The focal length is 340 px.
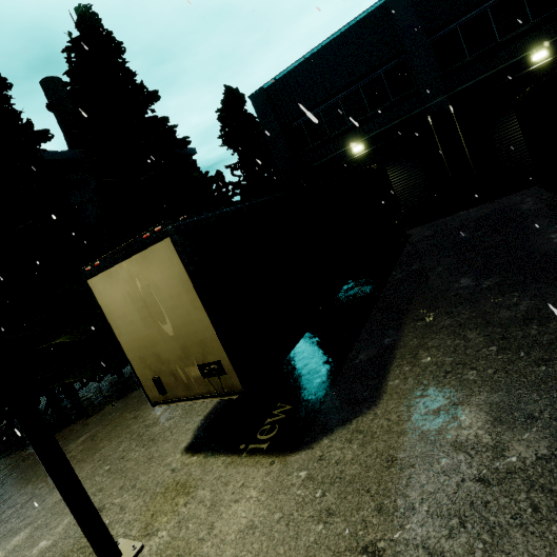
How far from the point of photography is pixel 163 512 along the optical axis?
4940 millimetres

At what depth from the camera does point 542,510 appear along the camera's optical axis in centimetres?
279

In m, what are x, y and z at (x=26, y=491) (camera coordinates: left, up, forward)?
(5.38, -4.53, 7.63)

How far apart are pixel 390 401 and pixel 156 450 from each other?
15.2ft

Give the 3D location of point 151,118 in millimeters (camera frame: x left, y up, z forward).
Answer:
(4865, 6154, 12792)

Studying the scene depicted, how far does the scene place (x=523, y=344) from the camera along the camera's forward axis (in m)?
4.79

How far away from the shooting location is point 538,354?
14.7 feet

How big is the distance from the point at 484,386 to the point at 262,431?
343 centimetres

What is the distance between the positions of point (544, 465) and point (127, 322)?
5.38m

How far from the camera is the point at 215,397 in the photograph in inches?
196

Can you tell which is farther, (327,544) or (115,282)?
(115,282)

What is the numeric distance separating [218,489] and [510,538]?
11.6 ft

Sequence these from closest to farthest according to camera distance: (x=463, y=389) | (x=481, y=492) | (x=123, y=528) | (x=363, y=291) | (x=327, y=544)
(x=481, y=492) → (x=327, y=544) → (x=463, y=389) → (x=123, y=528) → (x=363, y=291)

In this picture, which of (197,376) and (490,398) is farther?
(197,376)

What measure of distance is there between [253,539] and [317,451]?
1275 mm

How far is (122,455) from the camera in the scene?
7202 millimetres

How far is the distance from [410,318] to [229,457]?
449 centimetres

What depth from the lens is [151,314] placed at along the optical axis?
501 centimetres

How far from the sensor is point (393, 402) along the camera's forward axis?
4.90 meters

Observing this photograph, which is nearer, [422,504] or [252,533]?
[422,504]

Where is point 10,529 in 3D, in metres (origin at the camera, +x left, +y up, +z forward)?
(4.80, -4.47, 6.42)

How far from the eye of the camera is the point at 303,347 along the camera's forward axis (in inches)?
328

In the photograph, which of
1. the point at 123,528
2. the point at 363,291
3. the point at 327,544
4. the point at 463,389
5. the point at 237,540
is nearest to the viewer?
the point at 327,544
